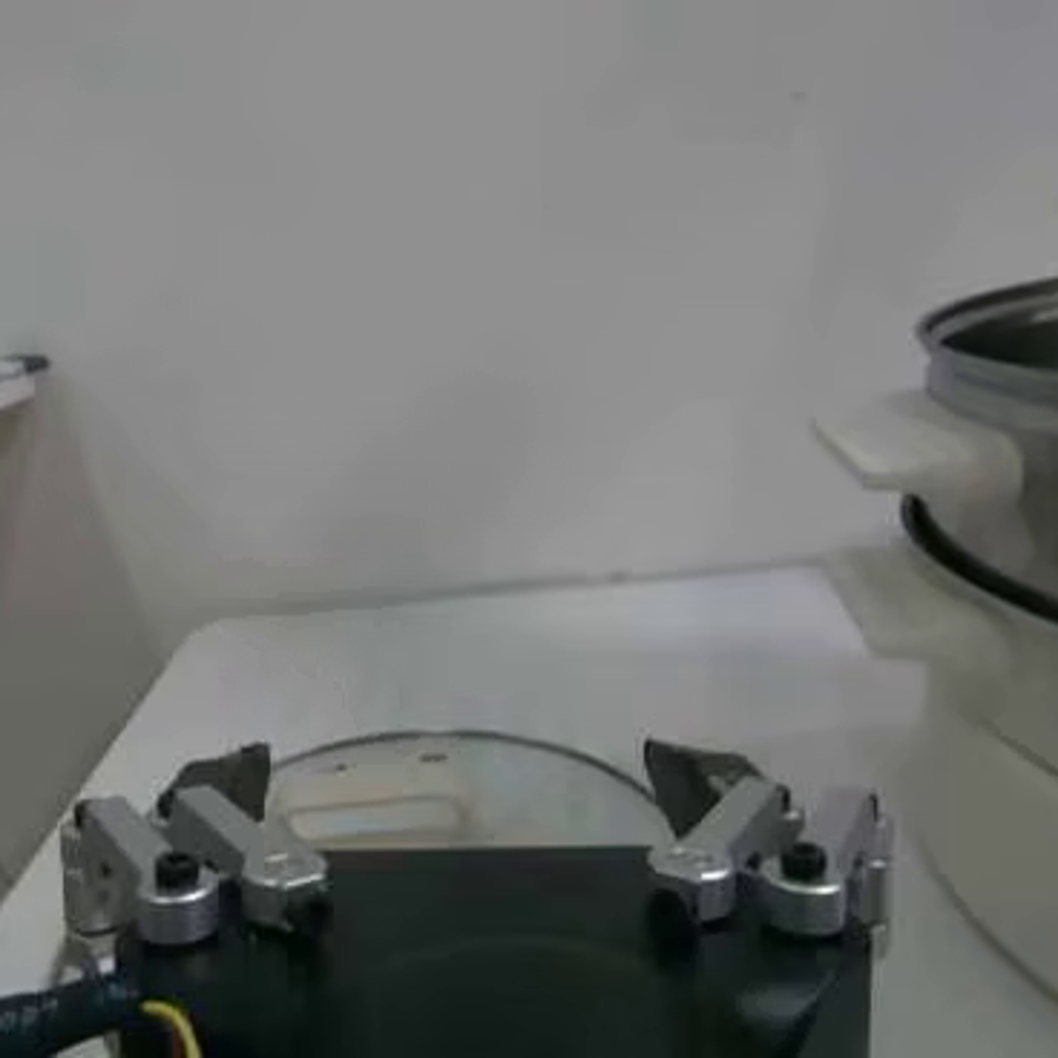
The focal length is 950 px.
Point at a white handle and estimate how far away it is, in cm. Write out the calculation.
Position in the image: (904, 447)
Edge pixels: (823, 444), (1013, 444)
Span in pixels = 1013 − 823 = 190 px
Real span ≈ 5.9 cm
Distance from the camera = focal length × real span ÷ span in pixels = 950 × 5.9 ÷ 190 = 29.5 cm
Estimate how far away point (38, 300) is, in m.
0.70
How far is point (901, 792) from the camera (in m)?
0.45
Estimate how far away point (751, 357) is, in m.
0.66
